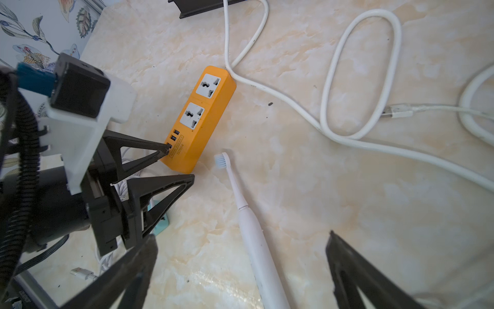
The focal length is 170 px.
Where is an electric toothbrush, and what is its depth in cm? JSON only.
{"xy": [247, 225], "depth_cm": 19.4}
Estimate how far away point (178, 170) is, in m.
0.240
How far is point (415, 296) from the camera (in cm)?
14.6
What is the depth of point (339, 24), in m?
0.243
